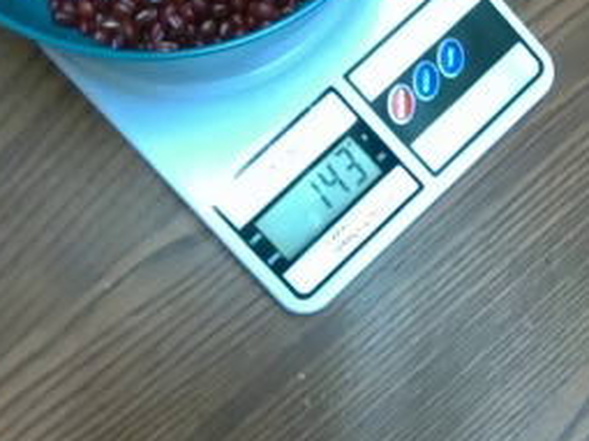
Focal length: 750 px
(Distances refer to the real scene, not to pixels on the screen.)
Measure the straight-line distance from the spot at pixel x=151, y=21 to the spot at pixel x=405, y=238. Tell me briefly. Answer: Roughly 133 millimeters in a straight line.
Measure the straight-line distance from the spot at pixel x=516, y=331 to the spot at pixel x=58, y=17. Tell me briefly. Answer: Roughly 216 millimeters in a straight line.
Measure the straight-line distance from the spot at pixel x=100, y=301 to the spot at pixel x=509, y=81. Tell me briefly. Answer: Roughly 191 millimeters in a straight line.
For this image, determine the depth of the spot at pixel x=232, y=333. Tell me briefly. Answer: Around 310 millimeters.
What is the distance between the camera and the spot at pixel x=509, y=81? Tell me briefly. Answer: Around 306 millimeters.
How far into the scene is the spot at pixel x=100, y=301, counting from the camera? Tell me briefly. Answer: Looks like 312 millimeters.
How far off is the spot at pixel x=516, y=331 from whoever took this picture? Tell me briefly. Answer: About 310 millimeters from the camera.
